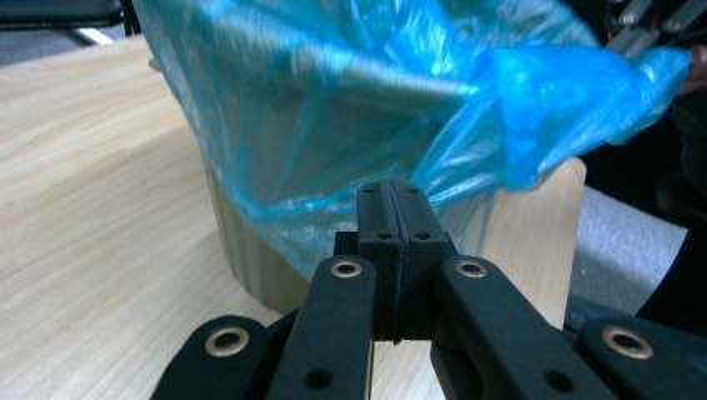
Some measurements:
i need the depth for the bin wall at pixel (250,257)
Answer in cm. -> Approx. 22.4 centimetres
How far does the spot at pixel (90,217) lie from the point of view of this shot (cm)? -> Approx. 27.9 centimetres
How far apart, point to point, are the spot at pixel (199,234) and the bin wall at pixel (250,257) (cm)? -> Approx. 8.8 centimetres
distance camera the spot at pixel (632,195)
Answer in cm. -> Approx. 123.4 centimetres
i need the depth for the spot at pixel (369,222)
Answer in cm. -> Approx. 8.9 centimetres
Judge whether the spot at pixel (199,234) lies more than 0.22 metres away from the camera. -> Yes
